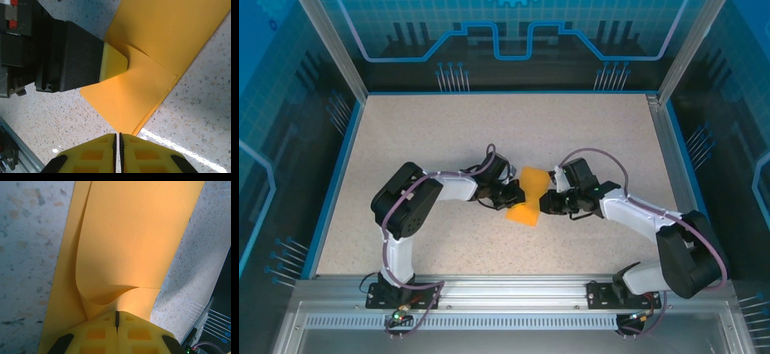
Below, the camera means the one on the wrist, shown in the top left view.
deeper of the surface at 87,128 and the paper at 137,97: The surface at 87,128.
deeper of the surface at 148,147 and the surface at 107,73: The surface at 107,73.
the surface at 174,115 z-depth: 13 cm.
